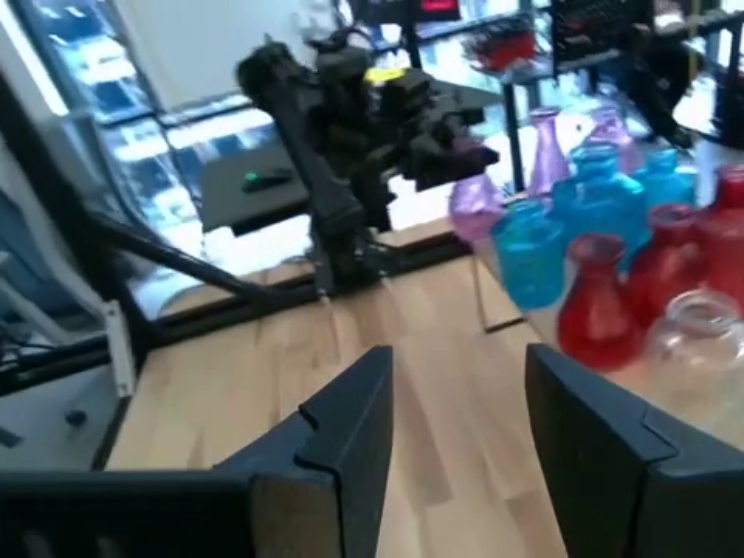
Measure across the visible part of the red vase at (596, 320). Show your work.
Real size ≈ 10.7 cm
Edges: (579, 236), (607, 370)
Size in pixels = √((607 − 579)² + (370 − 236)²) = 137 px
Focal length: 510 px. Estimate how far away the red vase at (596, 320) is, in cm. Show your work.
Distance from the camera = focal length × real size / size in pixels = 510 × 10.7 / 137 = 39.8 cm
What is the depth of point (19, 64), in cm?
280.0
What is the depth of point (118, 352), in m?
0.77
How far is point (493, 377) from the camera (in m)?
0.62
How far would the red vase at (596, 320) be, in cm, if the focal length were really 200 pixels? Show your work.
Distance from the camera = focal length × real size / size in pixels = 200 × 10.7 / 137 = 15.6 cm
